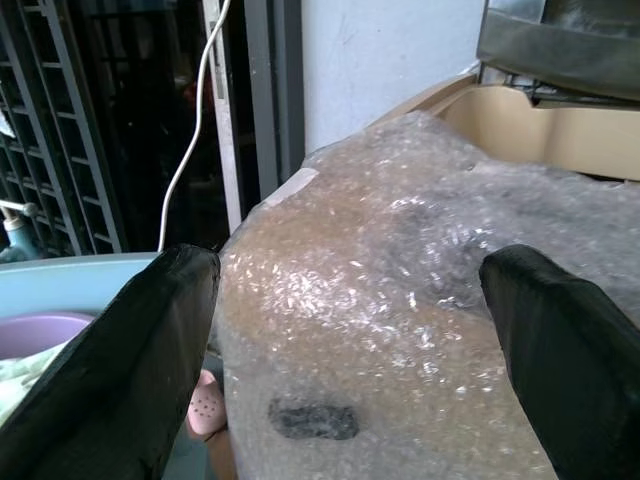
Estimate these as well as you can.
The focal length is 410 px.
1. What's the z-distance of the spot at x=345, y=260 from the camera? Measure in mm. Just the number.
183
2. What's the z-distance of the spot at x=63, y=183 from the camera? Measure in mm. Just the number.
1316
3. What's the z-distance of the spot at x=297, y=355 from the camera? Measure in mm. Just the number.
188
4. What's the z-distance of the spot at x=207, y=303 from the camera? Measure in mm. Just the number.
96
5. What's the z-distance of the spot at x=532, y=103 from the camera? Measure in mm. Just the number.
428
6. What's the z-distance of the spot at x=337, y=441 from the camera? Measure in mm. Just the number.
185
